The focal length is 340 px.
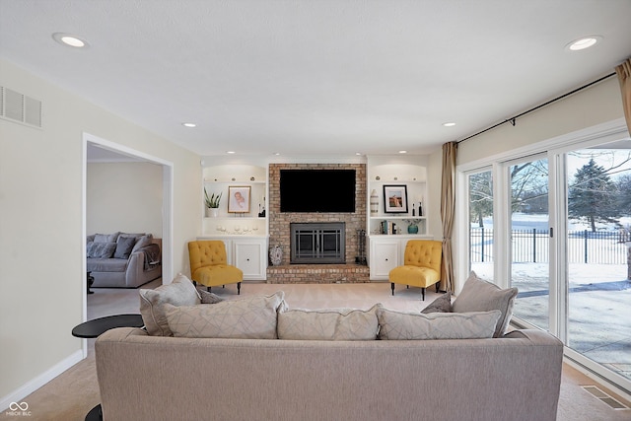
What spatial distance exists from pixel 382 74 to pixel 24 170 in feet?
9.27

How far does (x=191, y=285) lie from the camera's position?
237 cm

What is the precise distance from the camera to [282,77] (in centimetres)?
269

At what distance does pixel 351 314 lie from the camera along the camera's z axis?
184 centimetres

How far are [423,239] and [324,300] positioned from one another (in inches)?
94.3

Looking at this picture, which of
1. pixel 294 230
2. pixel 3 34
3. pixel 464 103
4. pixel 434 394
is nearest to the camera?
pixel 434 394

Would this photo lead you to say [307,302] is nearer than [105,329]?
No

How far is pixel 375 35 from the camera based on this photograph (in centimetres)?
205

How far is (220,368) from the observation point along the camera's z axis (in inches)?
64.9

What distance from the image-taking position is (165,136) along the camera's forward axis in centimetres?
489

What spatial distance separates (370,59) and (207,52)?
1115 millimetres

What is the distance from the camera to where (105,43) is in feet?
7.05

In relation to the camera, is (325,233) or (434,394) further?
(325,233)

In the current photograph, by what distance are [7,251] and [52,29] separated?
158cm

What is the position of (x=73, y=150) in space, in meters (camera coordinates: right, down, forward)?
(-2.20, -0.55, 3.09)

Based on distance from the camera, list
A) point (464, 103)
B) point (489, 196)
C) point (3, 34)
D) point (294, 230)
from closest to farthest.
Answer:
1. point (3, 34)
2. point (464, 103)
3. point (489, 196)
4. point (294, 230)

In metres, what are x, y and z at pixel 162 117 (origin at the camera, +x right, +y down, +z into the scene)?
(-1.75, -1.06, 3.87)

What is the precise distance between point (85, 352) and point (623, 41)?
492 cm

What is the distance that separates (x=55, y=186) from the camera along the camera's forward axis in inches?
113

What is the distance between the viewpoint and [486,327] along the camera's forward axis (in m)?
1.76

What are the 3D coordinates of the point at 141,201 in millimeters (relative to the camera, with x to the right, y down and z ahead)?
(-3676, -187, 7164)

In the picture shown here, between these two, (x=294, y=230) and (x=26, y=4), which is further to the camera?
(x=294, y=230)

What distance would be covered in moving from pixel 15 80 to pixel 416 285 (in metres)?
5.05
